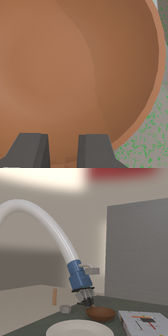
Q1. Depth to the spot at (44, 33), please. (Unit: meters) Number only.
A1. 0.148

Q2. Depth to the bowl near (47, 71), please. (Unit: meters) Number only.
A2. 0.146

Q3. Depth to the spot at (64, 23), please. (Unit: meters) Number only.
A3. 0.149

Q4. Depth to the spot at (65, 30), please. (Unit: meters) Number only.
A4. 0.148

Q5. Depth to the spot at (18, 48), please. (Unit: meters) Number only.
A5. 0.148

Q6. Depth to the spot at (145, 143), please. (Unit: meters) Number only.
A6. 0.146

